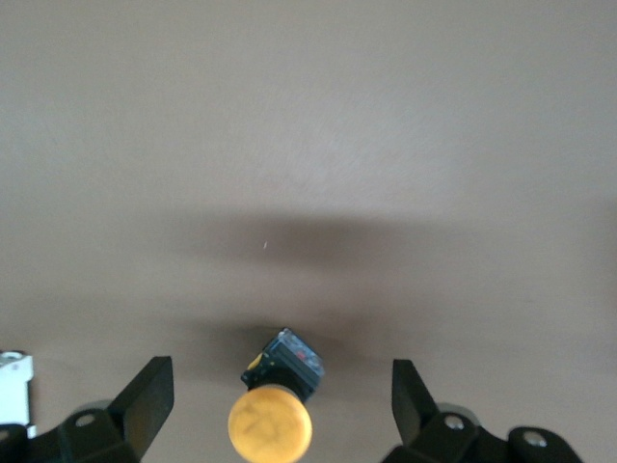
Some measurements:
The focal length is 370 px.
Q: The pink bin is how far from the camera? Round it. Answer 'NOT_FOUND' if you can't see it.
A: NOT_FOUND
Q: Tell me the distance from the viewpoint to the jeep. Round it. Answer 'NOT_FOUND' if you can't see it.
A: NOT_FOUND
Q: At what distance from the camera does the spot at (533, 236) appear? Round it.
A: 23 centimetres
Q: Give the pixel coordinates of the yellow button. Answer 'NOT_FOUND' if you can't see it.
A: (271, 422)
